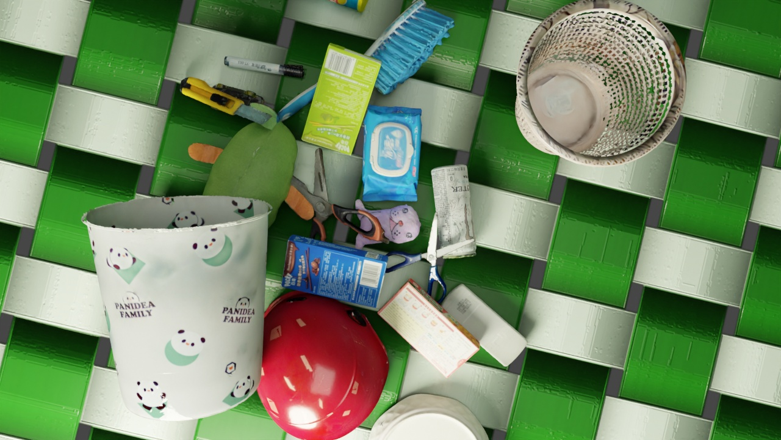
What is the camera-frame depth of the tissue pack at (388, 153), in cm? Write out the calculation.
Opposite edges: (392, 106), (390, 200)
Real size across the view ≈ 15.1 cm
Apparent size = √((392 − 390)² + (200 − 106)²) = 94 px
Focal length ≈ 560 px
Depth = focal length × real size / apparent size = 560 × 15.1 / 94 = 90.0 cm
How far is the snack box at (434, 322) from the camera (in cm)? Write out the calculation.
Opposite edges: (393, 295), (465, 363)
Real size across the view ≈ 15.9 cm
Apparent size = √((465 − 393)² + (363 − 295)²) = 99 px
Depth = focal length × real size / apparent size = 560 × 15.9 / 99 = 89.9 cm
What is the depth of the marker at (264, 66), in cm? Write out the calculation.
Opposite edges: (223, 61), (304, 72)
Real size across the view ≈ 13.4 cm
Apparent size = √((304 − 223)² + (72 − 61)²) = 82 px
Depth = focal length × real size / apparent size = 560 × 13.4 / 82 = 91.5 cm
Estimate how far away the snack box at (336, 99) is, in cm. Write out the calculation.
Opposite edges: (355, 52), (326, 148)
Real size across the view ≈ 15.8 cm
Apparent size = √((355 − 326)² + (148 − 52)²) = 100 px
Depth = focal length × real size / apparent size = 560 × 15.8 / 100 = 88.5 cm
